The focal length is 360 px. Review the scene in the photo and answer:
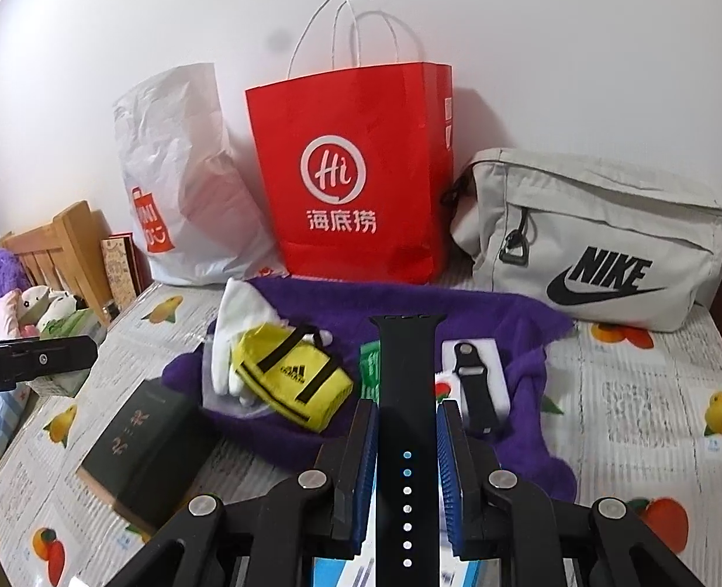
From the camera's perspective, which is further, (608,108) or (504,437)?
(608,108)

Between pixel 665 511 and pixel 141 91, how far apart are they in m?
0.702

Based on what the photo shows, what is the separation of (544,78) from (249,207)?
0.439 meters

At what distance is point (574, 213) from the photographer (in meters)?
0.316

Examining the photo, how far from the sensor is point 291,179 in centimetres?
43.5

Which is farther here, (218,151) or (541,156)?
(218,151)

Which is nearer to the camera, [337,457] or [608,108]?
[337,457]

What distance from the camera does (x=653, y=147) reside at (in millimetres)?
337

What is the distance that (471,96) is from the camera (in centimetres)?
40.9

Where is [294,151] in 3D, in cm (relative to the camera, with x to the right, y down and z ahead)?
(-8.4, -17.2, 41.0)

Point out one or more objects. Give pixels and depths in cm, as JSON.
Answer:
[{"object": "dark green book", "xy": [148, 436], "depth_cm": 23.6}, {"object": "black watch strap", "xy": [407, 447], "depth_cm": 11.1}]

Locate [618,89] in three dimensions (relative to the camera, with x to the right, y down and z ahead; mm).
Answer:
(317, -276, 322)

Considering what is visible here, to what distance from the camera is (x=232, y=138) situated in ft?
1.832

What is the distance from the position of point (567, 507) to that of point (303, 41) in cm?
57.9

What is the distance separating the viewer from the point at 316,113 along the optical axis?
37.2 cm

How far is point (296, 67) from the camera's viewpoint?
0.461 m

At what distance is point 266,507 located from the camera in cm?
6.6

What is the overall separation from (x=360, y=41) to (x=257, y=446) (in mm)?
500
